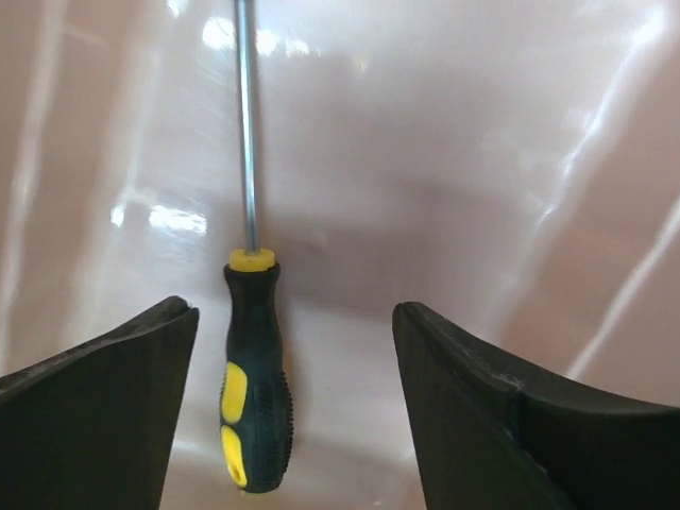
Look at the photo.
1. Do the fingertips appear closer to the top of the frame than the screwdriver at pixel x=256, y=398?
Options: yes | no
yes
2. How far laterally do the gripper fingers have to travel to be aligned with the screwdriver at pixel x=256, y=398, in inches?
0.5 in left
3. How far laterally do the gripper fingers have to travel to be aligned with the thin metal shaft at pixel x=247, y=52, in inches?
0.6 in left
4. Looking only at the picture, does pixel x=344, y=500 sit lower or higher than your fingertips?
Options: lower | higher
lower
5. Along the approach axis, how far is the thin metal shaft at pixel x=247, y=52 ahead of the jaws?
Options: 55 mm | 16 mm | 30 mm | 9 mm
55 mm
